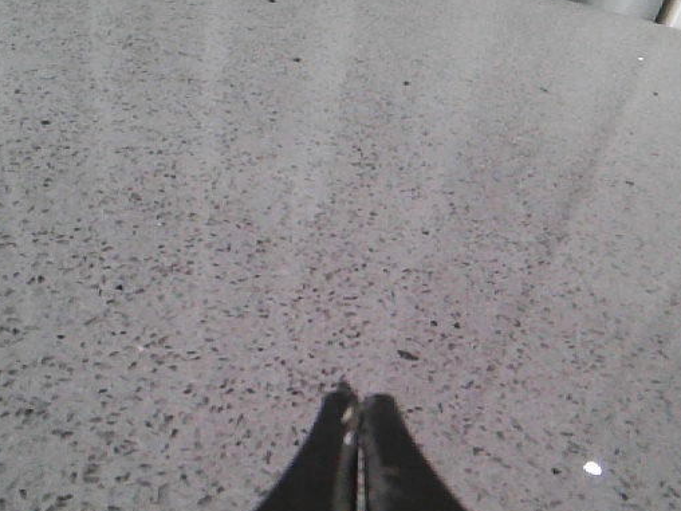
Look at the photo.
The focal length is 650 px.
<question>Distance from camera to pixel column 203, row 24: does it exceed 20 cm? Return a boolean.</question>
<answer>true</answer>
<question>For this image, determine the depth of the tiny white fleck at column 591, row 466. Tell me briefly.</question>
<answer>The camera is 17.0 cm from the tiny white fleck at column 591, row 466.</answer>
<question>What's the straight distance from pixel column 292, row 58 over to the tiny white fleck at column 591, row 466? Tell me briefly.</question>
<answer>The distance is about 25.6 cm.</answer>
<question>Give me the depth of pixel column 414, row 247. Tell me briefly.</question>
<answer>Around 23.2 cm.</answer>
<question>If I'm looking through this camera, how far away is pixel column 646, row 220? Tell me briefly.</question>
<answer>Approximately 28.2 cm.</answer>
